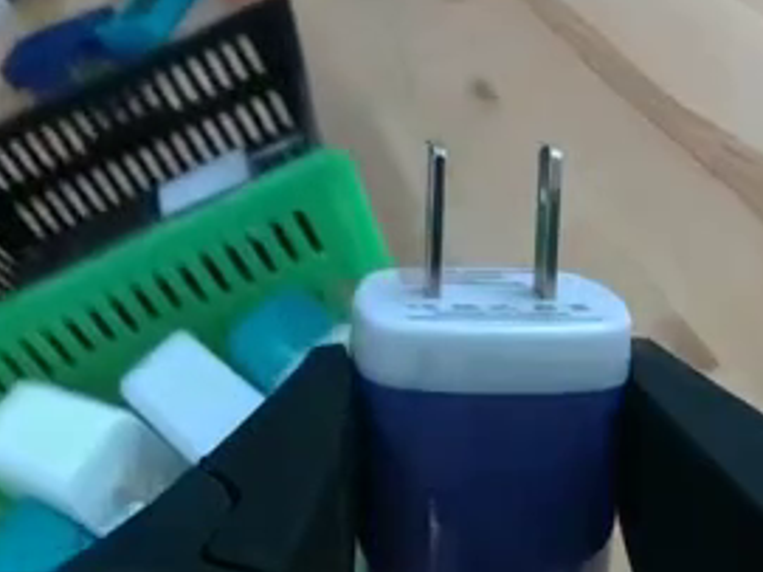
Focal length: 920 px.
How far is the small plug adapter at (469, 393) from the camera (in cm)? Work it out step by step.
Real span ≈ 2.7 cm
Edge pixels: (358, 393), (623, 393)
Span in the image = 623 − 358 = 265 px
Distance from the camera = focal length × real span ÷ span in the image = 920 × 2.7 ÷ 265 = 9.4 cm
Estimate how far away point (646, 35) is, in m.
0.329
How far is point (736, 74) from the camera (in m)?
0.296
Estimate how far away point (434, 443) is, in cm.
9.0
